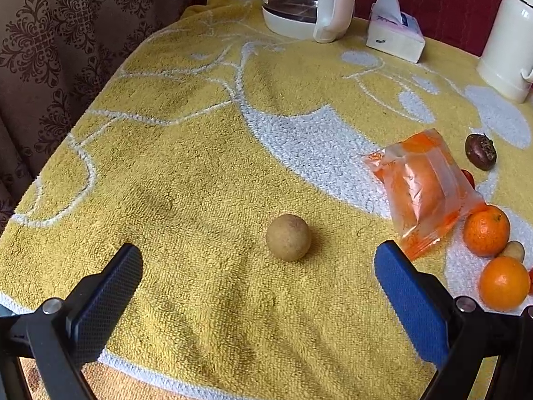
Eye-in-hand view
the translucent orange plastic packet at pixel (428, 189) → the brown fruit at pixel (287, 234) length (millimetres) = 98
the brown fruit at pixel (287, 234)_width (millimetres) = 26
